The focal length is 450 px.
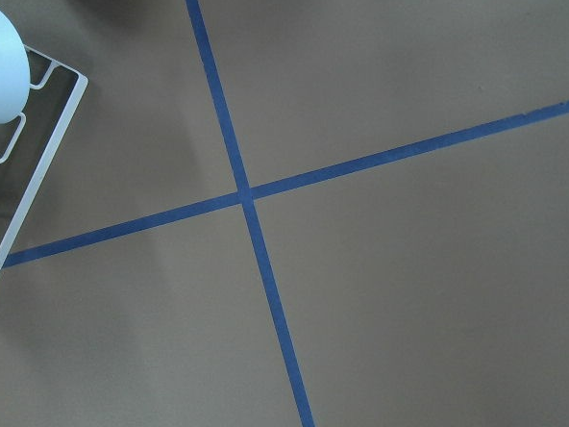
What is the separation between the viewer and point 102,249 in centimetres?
36.3

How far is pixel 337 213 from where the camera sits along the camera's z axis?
14.23 inches

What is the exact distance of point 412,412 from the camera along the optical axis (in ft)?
1.196

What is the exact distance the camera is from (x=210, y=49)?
1.179 ft

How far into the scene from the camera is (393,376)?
364mm

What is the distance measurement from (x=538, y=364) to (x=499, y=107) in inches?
8.33

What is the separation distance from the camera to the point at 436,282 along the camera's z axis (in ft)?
1.189

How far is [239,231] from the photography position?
36.2cm

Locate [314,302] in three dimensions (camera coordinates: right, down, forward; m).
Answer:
(0.025, 0.072, 0.363)

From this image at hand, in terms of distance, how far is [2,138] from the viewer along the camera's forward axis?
35.8cm

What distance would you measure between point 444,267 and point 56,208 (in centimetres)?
31.8

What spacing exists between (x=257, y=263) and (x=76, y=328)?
0.516ft

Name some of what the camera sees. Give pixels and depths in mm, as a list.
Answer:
- cup rack (12, 144): 355 mm

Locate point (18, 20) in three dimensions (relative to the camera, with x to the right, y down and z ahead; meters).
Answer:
(-0.215, -0.156, 0.360)

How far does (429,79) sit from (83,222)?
0.991 ft
